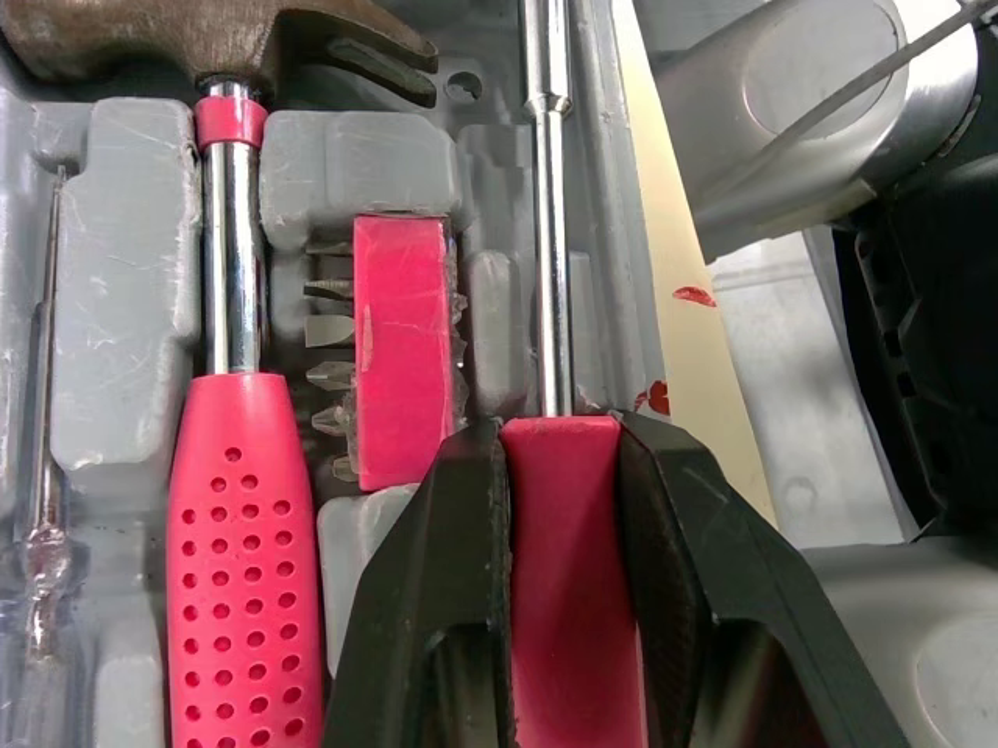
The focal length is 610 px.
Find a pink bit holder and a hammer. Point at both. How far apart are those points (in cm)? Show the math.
Pink bit holder: pixel (401, 343), depth: about 9.9 cm
Hammer: pixel (231, 468), depth: about 9.0 cm
Offset across the image: about 3.1 cm
Depth offset = 9.9 - 9.0 = 0.9 cm
Distance = sqrt(offset across the image^2 + depth offset^2) = sqrt(3.1^2 + 0.9^2) = 3.2 cm
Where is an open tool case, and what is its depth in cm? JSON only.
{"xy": [133, 281], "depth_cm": 9.7}
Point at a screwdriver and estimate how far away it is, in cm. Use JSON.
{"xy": [555, 529], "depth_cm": 8.7}
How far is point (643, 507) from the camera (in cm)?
7.8
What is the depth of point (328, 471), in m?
0.099
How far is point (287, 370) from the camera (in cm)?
10.2
